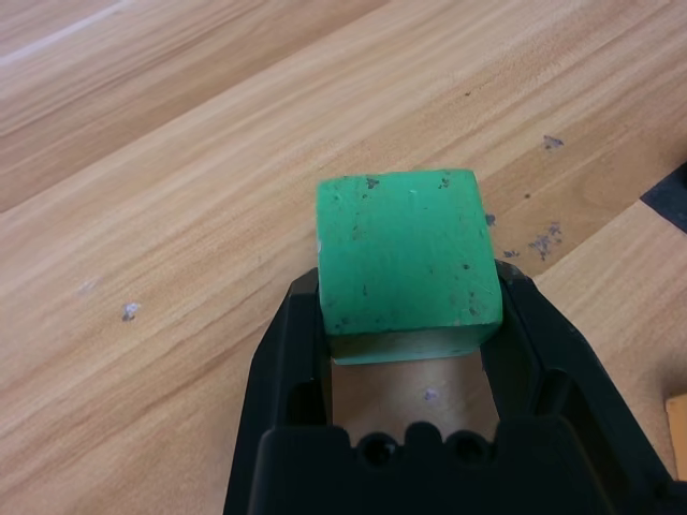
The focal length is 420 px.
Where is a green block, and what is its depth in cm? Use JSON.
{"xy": [411, 290], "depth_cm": 9.2}
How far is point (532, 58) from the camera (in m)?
0.17
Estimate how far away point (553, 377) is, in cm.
7.9
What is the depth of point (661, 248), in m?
0.14
